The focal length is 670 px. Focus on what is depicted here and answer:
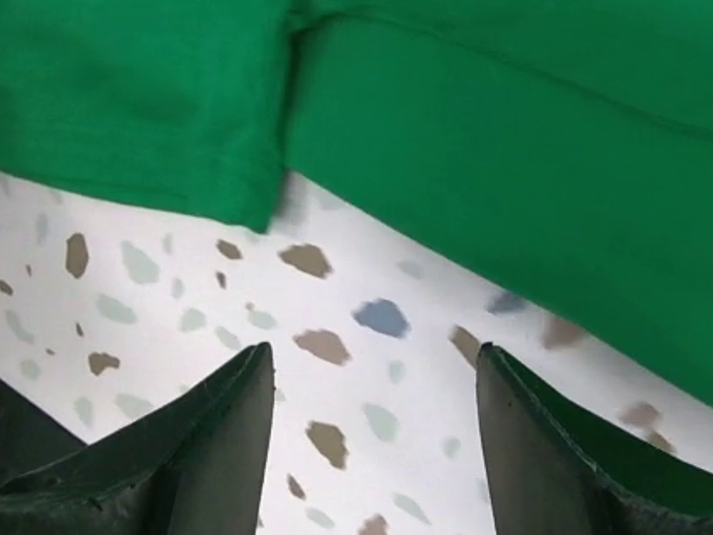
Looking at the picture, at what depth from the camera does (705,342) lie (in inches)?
6.59

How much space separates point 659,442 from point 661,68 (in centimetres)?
10.3

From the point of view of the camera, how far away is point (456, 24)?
0.17 meters

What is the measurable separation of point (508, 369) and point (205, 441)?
0.190 ft

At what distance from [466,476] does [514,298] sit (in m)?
0.07

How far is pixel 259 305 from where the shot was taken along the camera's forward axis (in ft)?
0.78

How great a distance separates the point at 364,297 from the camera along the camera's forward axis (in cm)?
21.6

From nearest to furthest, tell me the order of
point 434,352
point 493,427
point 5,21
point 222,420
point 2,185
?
1. point 222,420
2. point 493,427
3. point 434,352
4. point 5,21
5. point 2,185

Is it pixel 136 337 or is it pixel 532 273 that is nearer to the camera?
pixel 532 273

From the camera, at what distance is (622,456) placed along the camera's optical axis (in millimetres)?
83

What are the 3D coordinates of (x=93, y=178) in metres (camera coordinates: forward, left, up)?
(0.249, 0.097, 0.033)

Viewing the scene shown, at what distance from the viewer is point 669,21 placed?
14.9 cm

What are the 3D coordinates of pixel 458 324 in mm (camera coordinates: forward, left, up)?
(204, -31, -17)

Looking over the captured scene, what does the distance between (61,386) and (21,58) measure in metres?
0.14

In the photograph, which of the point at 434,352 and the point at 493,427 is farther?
the point at 434,352

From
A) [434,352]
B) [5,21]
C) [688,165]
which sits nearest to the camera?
[688,165]

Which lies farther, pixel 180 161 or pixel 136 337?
pixel 136 337

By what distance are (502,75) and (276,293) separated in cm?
10.6

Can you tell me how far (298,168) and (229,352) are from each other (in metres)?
0.08

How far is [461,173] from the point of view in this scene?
184mm

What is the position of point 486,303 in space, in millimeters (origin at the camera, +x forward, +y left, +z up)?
(198, -39, -11)

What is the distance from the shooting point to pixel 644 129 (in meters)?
0.16

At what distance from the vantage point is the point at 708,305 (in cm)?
16.5
